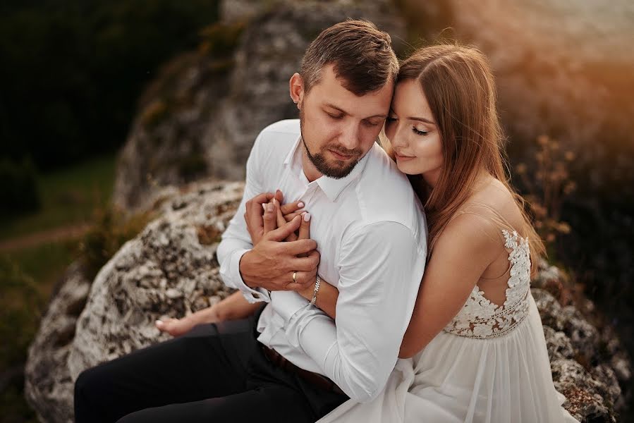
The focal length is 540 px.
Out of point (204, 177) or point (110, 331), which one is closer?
point (110, 331)

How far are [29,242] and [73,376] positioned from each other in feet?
70.6

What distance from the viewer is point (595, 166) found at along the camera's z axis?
653 cm

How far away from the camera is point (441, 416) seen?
238 centimetres

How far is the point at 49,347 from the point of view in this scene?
165 inches

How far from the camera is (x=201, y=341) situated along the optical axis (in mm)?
2973

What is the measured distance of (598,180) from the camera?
642cm

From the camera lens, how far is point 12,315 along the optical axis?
530 cm

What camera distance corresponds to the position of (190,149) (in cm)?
966

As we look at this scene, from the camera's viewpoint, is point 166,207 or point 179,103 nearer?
point 166,207

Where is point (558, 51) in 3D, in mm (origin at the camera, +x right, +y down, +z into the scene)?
(3409, -2258, 7648)

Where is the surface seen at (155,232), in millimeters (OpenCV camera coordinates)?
(-1144, 147, 3832)

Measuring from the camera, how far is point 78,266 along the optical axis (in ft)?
15.4

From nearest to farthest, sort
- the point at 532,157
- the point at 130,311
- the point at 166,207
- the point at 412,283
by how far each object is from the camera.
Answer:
1. the point at 412,283
2. the point at 130,311
3. the point at 166,207
4. the point at 532,157

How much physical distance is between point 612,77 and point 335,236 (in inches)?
251

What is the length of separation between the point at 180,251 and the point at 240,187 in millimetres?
962

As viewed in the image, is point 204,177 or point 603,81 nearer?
point 603,81

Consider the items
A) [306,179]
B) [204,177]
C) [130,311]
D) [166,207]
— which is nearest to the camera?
[306,179]

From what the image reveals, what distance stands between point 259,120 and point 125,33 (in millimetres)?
31007

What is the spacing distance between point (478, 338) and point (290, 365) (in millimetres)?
910

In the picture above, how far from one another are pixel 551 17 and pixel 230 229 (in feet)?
23.6

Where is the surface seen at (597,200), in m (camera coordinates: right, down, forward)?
(3.25, -0.13, 6.26)

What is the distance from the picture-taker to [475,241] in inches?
87.5
